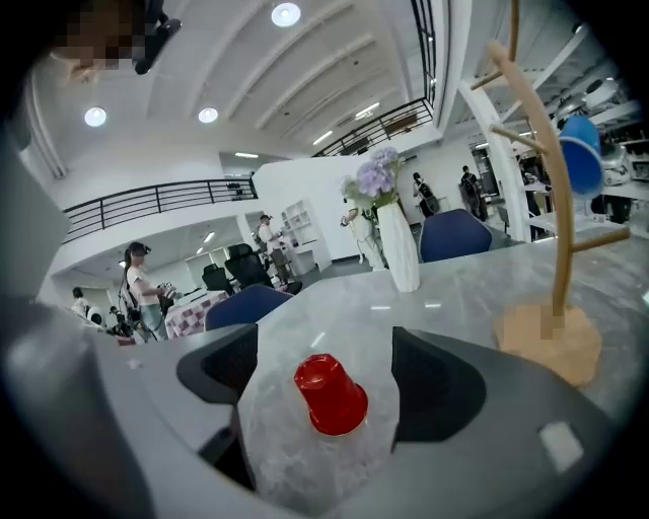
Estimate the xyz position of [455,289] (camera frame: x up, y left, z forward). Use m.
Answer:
(-0.078, -0.279, 0.266)

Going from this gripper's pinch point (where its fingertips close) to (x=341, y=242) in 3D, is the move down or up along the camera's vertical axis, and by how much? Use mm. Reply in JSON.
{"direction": "up", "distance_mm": 316}

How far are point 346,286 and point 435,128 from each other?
5057mm

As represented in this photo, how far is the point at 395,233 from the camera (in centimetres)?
31.3

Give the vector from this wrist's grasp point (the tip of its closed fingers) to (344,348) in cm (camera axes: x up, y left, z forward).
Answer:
(-11.7, -4.0, 14.0)

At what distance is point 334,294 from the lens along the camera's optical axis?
0.490m

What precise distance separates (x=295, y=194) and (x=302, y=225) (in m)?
0.915

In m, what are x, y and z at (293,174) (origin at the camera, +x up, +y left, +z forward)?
(2.141, 0.873, 3.899)

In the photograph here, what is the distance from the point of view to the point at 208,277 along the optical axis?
2.913 metres

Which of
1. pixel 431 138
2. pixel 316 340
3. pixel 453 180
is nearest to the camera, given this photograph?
pixel 316 340

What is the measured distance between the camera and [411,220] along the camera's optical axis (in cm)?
471.5

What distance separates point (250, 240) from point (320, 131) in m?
6.650

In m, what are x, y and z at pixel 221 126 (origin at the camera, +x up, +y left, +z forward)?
(4.755, 3.892, 4.096)

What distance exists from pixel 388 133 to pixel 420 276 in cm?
516.7

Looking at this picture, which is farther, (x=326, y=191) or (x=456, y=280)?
(x=326, y=191)

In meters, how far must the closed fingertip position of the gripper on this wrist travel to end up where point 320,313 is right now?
0.310

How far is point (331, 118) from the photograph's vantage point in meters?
5.859

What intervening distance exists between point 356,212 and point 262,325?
2316 mm

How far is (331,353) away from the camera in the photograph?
0.243 metres

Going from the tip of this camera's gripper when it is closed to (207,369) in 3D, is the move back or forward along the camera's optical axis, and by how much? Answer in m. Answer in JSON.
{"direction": "back", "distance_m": 0.071}

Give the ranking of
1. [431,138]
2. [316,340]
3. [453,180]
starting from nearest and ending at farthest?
[316,340] → [431,138] → [453,180]

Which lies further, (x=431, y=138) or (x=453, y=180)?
(x=453, y=180)

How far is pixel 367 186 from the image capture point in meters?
0.282

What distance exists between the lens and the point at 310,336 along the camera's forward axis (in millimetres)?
313

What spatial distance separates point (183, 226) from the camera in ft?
10.413

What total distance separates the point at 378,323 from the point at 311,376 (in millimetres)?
193
